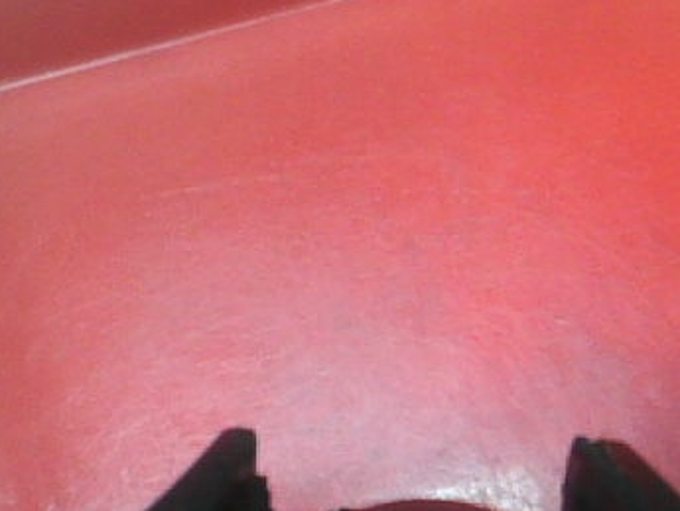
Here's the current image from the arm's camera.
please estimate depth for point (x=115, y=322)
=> 23.1 cm
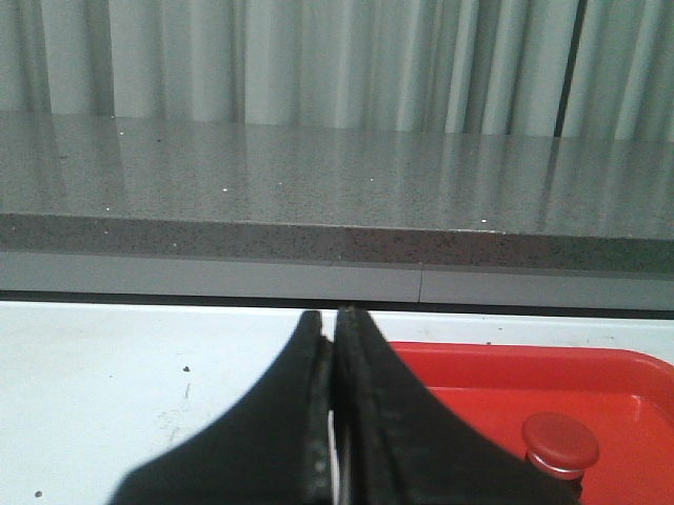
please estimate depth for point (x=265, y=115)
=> 108.8 cm
